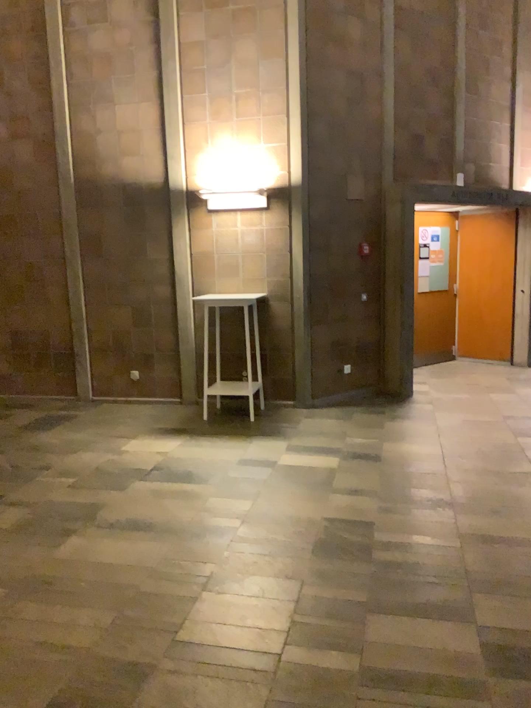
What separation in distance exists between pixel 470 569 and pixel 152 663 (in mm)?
1563

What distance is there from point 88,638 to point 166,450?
93.3 inches

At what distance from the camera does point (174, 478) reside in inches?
162

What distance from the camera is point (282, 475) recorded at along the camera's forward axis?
415 cm

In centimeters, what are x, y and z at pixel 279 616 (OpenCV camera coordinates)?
(6, 116, 253)

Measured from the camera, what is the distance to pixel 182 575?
286 cm

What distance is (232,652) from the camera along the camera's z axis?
2291 mm

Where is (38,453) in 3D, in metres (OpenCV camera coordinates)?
(-1.84, 0.87, 4.78)

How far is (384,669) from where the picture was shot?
218 centimetres

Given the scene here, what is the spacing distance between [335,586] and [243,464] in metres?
1.71

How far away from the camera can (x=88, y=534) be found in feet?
10.9

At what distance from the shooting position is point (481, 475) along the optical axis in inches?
159

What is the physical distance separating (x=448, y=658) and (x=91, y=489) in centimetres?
255

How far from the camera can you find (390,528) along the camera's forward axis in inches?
131

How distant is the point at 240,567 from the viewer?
115 inches

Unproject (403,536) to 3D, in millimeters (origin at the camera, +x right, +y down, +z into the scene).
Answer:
(763, 1041, 3217)
